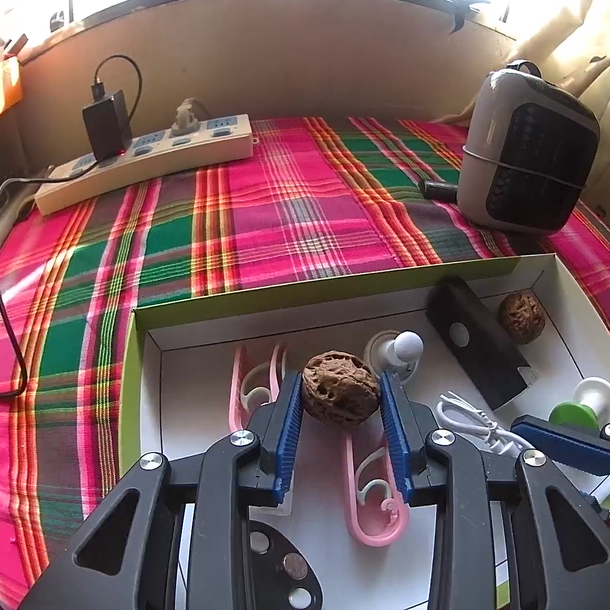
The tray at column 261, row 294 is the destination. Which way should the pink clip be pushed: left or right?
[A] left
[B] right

A

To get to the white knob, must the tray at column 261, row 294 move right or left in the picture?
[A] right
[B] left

A

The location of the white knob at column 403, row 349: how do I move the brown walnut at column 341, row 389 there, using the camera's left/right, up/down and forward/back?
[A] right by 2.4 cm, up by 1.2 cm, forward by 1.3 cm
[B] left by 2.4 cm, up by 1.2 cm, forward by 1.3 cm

A

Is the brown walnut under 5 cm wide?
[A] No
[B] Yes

B

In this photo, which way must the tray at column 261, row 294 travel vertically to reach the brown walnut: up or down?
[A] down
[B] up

A

